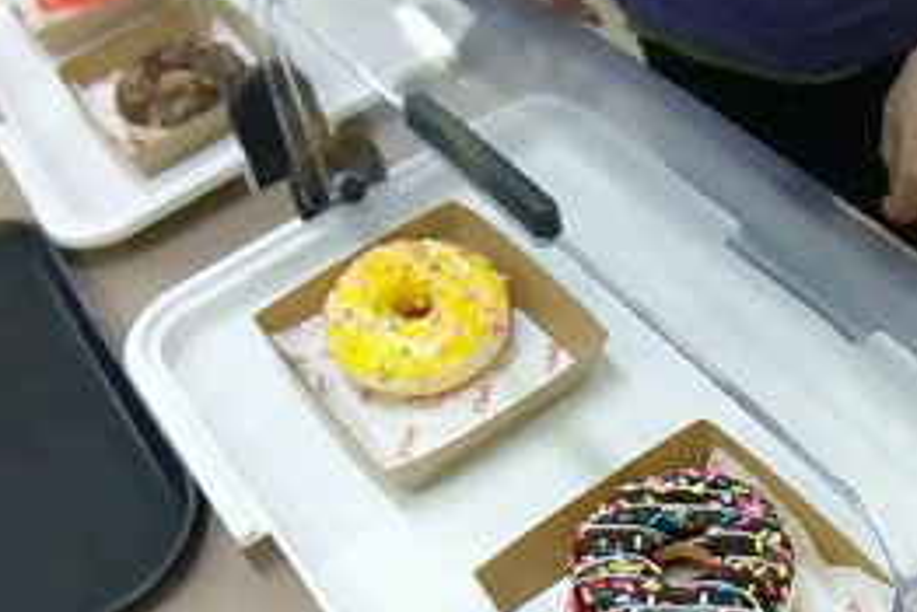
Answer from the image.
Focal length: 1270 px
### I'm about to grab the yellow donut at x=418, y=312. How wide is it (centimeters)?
9.2

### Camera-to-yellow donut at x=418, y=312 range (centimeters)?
64.2

